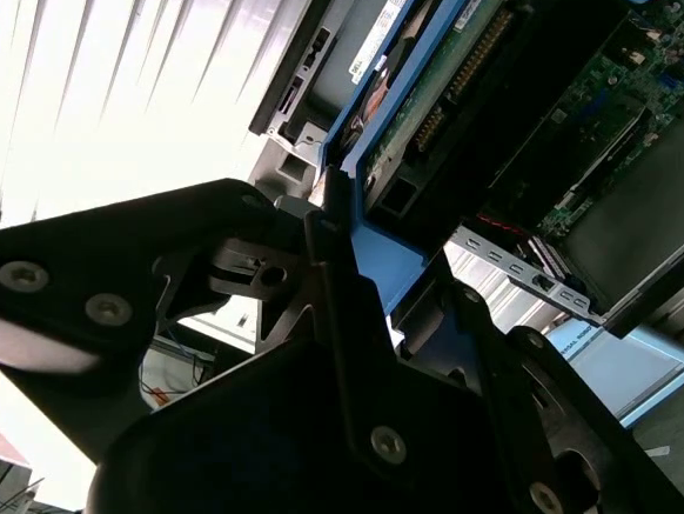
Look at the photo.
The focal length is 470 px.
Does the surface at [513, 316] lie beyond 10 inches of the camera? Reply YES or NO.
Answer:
YES
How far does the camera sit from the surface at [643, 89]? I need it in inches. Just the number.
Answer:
17.4
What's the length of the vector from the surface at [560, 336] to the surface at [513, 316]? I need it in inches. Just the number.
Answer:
2.4
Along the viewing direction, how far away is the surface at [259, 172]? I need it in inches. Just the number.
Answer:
20.1
